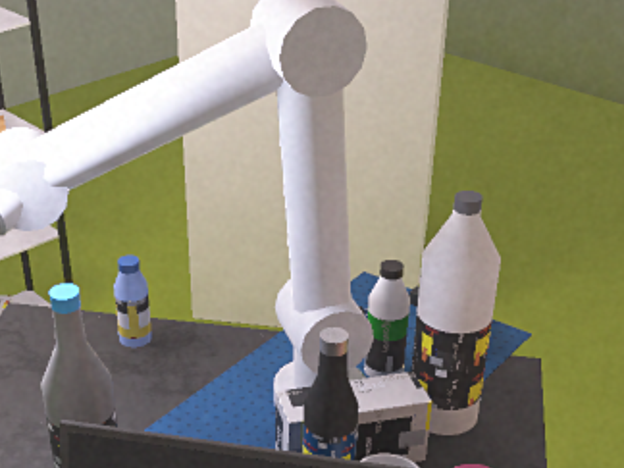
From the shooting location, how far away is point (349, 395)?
1074 mm

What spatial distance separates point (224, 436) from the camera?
4.100 ft

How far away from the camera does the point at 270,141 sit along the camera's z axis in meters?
2.385

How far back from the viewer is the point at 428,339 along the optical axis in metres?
1.213

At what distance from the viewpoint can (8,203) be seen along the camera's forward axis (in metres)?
1.138

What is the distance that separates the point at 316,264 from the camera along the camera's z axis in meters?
1.170

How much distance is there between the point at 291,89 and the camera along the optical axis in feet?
3.499

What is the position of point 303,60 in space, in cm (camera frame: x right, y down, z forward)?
(-1.0, -17.3, 102.5)

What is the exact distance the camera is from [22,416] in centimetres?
127.3

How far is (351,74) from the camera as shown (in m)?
1.051
